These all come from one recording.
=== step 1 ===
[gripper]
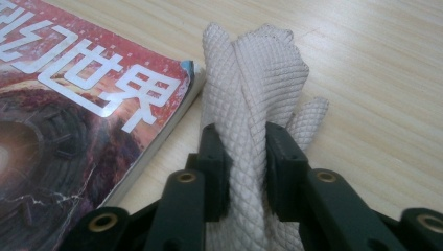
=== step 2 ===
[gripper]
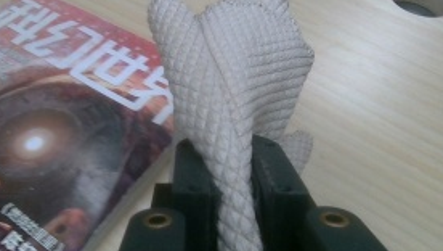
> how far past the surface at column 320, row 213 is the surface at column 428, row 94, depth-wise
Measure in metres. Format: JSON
{"answer_m": 0.17}
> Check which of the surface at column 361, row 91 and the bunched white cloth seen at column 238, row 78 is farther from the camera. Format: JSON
{"answer": "surface at column 361, row 91"}
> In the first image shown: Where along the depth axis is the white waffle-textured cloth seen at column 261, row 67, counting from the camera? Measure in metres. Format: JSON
{"answer_m": 0.10}
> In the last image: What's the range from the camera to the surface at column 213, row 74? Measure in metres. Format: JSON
{"answer_m": 0.09}
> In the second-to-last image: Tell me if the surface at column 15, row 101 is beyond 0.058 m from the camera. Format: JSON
{"answer": true}
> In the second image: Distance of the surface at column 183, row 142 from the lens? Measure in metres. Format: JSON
{"answer_m": 0.09}
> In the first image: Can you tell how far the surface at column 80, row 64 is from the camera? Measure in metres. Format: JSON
{"answer_m": 0.14}
